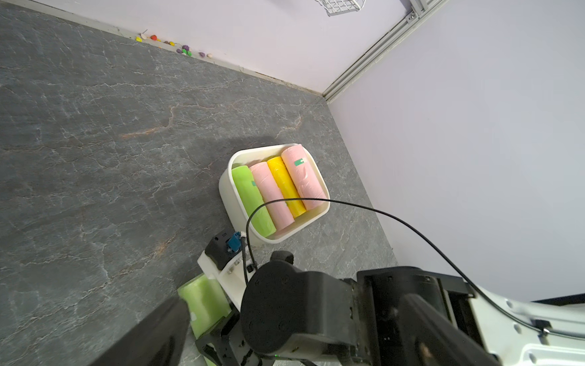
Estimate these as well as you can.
Using depth, how far is point [74, 38] from the storage box at [225, 194]? Answer in a sentence. The distance separating point [74, 38] and the storage box at [225, 194] is roughly 12.6 inches.
Please report how much more distance separates the camera from the storage box at [225, 194] than from point [83, 325]. Answer in a sentence. In this image, the storage box at [225, 194] is behind point [83, 325] by roughly 6.0 inches.
What's the camera's distance to point [417, 206]? Answer in a sentence. The image puts point [417, 206] at a depth of 29.7 inches.
